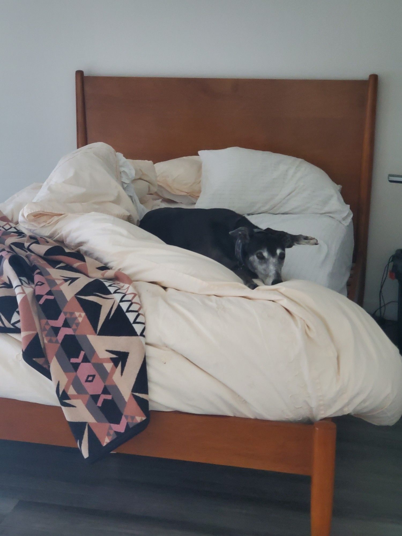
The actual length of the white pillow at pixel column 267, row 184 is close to 0.7 m.
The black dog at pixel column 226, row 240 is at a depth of 3.0 m.
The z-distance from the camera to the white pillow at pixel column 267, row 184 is 3.6 m.
